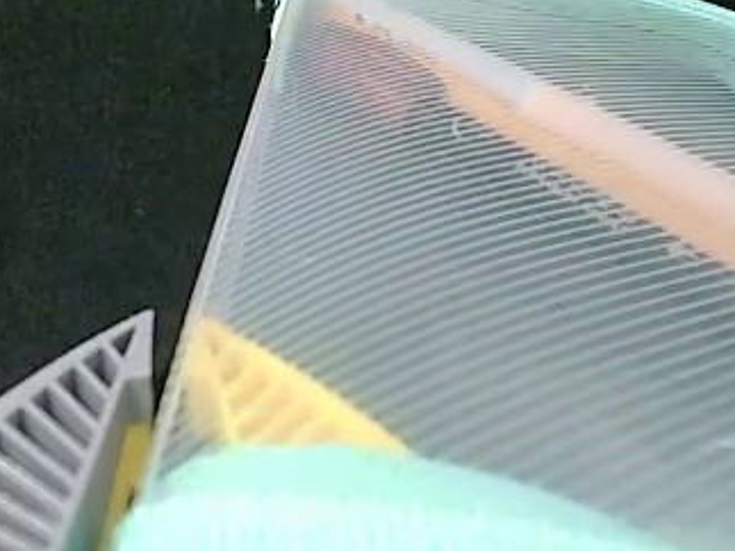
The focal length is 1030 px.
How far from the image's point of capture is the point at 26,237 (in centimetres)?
24.6

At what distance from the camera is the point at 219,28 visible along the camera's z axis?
0.818 ft

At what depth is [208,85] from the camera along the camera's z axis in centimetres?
25.0

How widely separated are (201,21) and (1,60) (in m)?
0.050

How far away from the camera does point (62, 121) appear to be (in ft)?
0.803

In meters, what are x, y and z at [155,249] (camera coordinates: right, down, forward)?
(-0.052, -0.006, 0.252)

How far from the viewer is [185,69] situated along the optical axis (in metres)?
0.249

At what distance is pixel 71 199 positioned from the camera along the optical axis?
0.810ft

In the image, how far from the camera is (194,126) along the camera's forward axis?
0.821 feet

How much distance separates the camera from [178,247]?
253 mm

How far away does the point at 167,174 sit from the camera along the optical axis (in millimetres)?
250

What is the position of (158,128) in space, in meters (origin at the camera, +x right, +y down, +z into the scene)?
(-0.051, -0.036, 0.249)

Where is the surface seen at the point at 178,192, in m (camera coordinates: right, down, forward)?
(-0.046, -0.020, 0.251)
